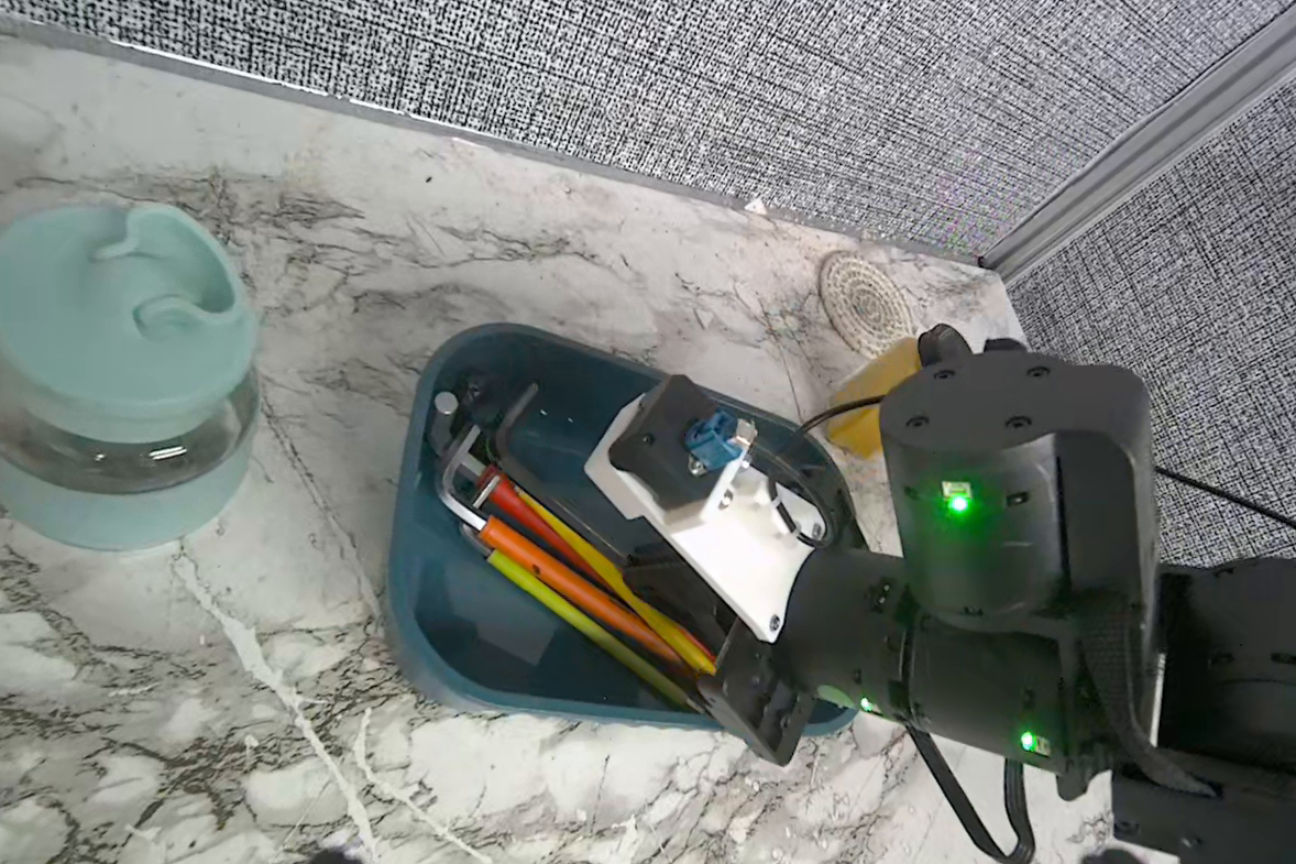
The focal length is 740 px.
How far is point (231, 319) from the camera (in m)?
0.22
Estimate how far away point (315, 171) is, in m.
0.38
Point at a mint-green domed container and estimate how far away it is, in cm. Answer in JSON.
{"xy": [108, 386], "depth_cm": 20.4}
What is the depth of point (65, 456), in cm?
21.7
